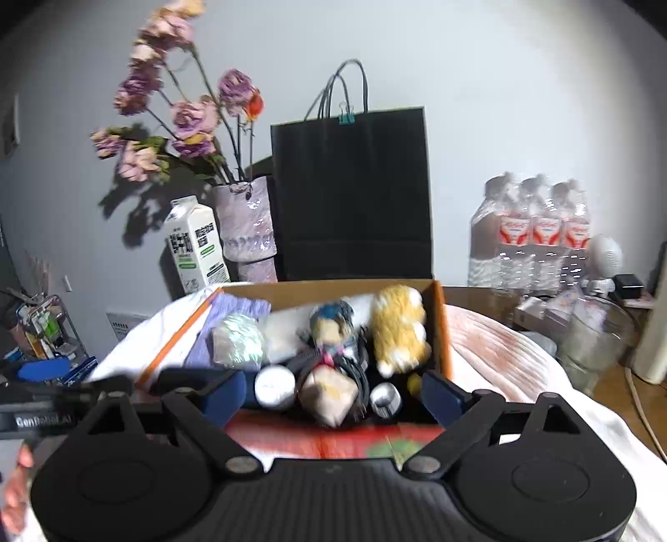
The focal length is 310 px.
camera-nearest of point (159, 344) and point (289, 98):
point (159, 344)
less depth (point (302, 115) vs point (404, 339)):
point (404, 339)
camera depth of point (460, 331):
370 mm
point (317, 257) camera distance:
502 mm
